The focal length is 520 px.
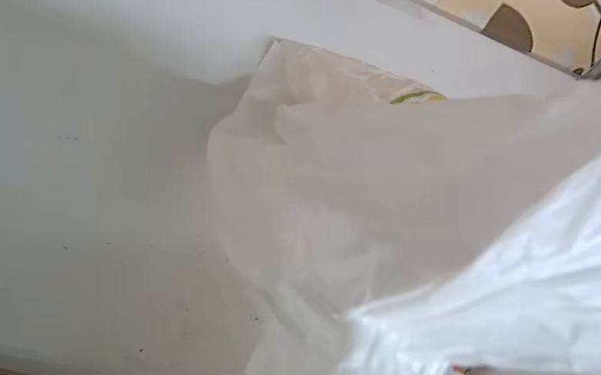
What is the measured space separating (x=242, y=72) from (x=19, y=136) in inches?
5.59

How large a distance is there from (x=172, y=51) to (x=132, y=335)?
0.586ft

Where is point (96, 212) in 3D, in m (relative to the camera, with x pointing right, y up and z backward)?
(-0.098, -0.013, -0.307)

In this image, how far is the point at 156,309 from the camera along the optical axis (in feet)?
0.969

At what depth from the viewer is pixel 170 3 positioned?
0.401 m

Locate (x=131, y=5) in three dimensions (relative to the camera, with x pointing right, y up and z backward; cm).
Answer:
(-10.1, 10.9, -38.5)

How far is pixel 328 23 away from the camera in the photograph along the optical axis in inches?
18.57

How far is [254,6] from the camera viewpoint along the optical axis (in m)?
0.437

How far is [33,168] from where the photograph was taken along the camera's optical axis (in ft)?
1.003

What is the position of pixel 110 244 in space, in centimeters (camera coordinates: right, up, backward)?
(-9.1, -2.8, -30.2)

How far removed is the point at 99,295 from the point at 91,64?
0.436 feet

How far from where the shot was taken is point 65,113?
1.076ft

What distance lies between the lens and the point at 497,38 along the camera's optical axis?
2.149 feet

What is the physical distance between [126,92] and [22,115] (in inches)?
2.11

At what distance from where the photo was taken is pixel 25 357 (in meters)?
0.264

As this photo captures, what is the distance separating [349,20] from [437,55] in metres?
0.106

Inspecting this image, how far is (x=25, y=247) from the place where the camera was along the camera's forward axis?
0.286 m
